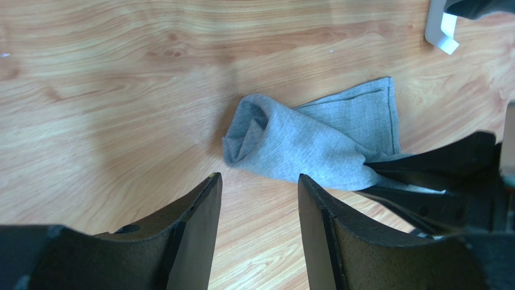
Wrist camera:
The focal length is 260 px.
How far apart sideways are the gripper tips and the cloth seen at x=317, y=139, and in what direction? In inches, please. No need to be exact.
2 in right.
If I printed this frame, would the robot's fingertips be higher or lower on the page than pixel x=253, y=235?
Higher.
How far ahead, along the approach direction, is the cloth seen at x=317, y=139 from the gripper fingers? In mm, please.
58 mm.
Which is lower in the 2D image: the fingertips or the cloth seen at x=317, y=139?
The fingertips.
